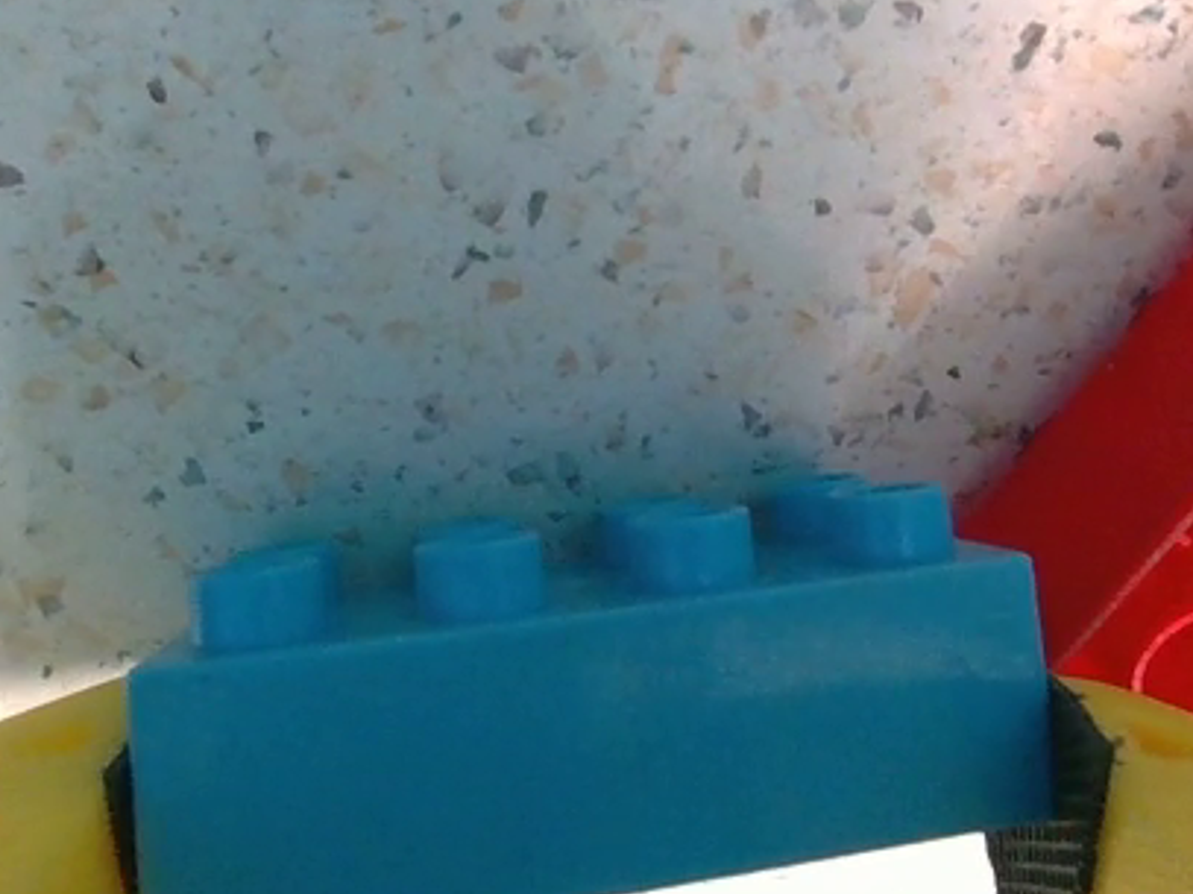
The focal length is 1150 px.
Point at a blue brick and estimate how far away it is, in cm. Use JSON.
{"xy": [716, 702], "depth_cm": 7.8}
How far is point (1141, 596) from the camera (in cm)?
9.9
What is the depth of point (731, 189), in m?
0.099
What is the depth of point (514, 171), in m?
0.095
